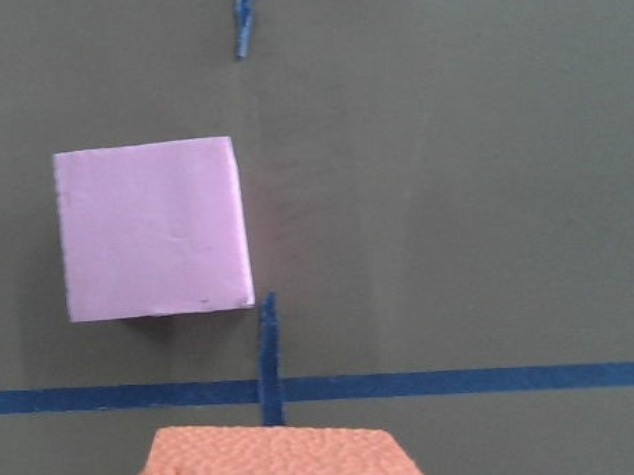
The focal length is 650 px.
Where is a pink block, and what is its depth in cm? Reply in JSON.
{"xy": [152, 223], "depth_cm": 22.6}
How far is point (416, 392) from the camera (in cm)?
27.3
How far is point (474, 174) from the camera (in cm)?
28.3
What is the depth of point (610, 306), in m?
0.274
